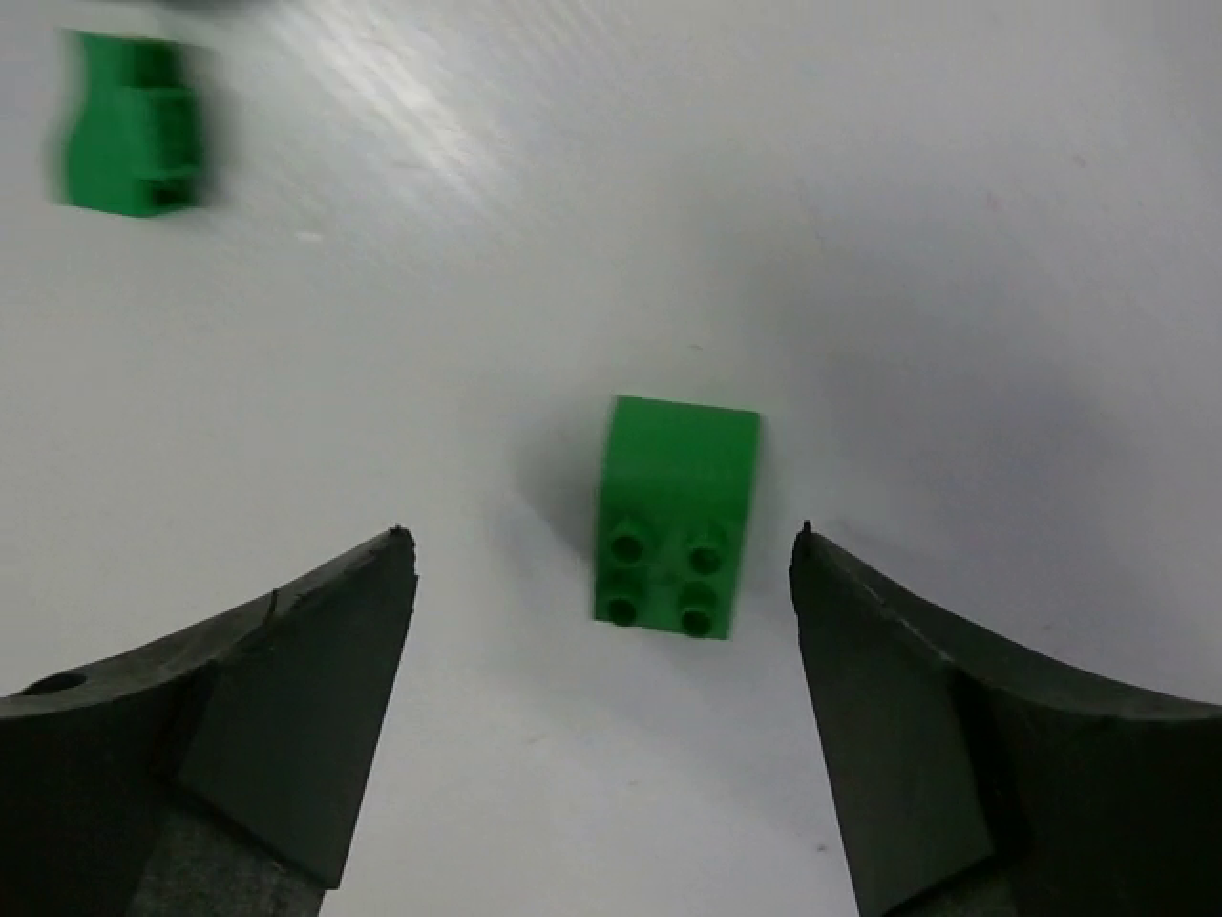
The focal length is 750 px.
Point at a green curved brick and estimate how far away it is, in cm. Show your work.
Location: (134, 144)
Edges: (127, 215), (140, 39)
Apparent size = √((140 − 127)² + (215 − 39)²) = 176 px
Real size ≈ 3.2 cm
Depth = focal length × real size ÷ apparent size = 750 × 3.2 ÷ 176 = 13.6 cm
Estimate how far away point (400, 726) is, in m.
0.223
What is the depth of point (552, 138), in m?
0.140
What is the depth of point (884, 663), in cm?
9.4
